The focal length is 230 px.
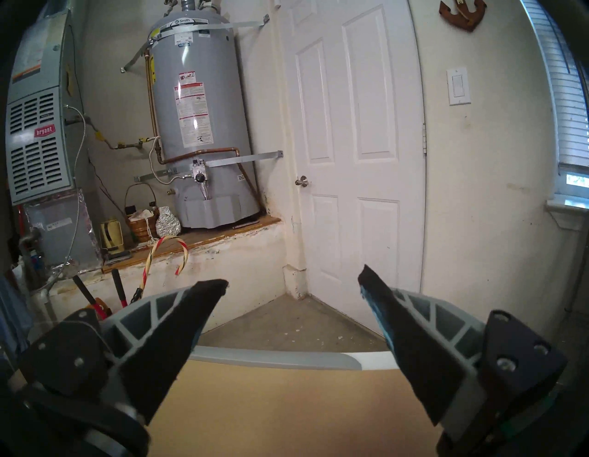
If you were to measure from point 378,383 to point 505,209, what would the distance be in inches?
27.03

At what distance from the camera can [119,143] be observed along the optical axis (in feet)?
4.855

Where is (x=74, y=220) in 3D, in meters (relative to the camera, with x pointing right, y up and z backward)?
(-1.169, 0.017, -1.017)

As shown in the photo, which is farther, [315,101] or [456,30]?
[315,101]

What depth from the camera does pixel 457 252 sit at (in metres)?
0.733

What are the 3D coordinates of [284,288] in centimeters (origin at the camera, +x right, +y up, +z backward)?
(-5.7, -50.8, -173.8)

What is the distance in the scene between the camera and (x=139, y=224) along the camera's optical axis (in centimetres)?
133.4

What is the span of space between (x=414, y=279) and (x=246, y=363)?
0.888m

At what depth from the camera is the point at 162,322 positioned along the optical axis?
0.073 metres

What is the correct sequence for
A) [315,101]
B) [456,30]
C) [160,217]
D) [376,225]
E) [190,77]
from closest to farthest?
1. [456,30]
2. [376,225]
3. [315,101]
4. [190,77]
5. [160,217]

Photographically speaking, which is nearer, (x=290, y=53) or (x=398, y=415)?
(x=398, y=415)

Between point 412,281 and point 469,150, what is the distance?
22.74 inches

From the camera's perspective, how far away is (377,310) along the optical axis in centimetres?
8.9

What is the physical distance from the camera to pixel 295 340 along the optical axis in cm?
128.7

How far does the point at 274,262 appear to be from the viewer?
1644mm

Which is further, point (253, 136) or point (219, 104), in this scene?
point (253, 136)

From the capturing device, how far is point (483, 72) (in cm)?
51.0

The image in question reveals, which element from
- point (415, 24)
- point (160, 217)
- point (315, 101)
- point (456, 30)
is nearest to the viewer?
point (456, 30)

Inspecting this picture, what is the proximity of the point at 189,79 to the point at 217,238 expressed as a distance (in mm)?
991

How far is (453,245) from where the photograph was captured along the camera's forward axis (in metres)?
0.742

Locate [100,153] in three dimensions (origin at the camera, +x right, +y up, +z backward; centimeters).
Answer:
(-141.1, 51.8, -143.6)

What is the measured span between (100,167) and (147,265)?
3.485ft

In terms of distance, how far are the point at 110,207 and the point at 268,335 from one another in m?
1.436
